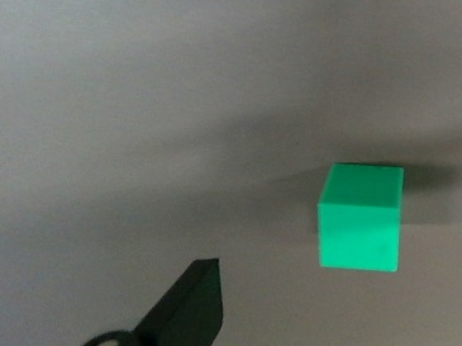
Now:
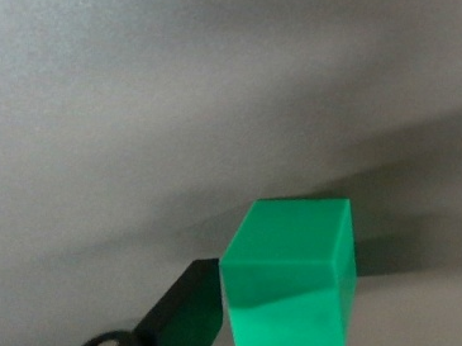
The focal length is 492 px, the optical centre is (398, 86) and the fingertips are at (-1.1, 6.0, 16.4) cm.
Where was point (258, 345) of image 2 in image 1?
[336, 262]
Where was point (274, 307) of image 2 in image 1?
[350, 237]
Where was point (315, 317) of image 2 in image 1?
[378, 246]
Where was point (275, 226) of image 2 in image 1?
[354, 182]
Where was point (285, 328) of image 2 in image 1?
[356, 252]
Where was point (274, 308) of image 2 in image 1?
[350, 238]
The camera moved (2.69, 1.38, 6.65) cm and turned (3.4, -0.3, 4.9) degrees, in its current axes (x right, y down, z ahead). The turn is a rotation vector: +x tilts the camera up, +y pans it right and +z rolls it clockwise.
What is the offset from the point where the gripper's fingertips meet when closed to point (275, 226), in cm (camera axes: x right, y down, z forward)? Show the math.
Same point in image 1: (354, 182)
Lens distortion: small
Without the rotation = (354, 182) rotated by (-3.4, 0.3, -4.9) degrees = (366, 216)
Disparity in x = 366 − 275 = 91 px
Pixels from centre = 366 − 398 = -32 px
Depth = (focal length × move right − pixels from centre × move ahead) ÷ disparity = (492 × 2.69 − (-32) × 6.65) ÷ 91 = (1323.48 − (-212.8)) ÷ 91 = 1536.28 ÷ 91 = 16.9 cm
Right of the camera = (x − centre x) × depth ÷ focal length = (275 − 398) × 16.9 ÷ 492 = -4.2 cm
Down from the camera = (y − centre y) × depth ÷ focal length = (226 − 86) × 16.9 ÷ 492 = 4.8 cm
Offset = (right, down, depth) − fingertips = (-4.2, 4.8, 16.9) − (-1.1, 6.0, 16.4) = (-3.1, -1.2, 0.5) cm
If I closed now, would that point be between the fingertips? maybe
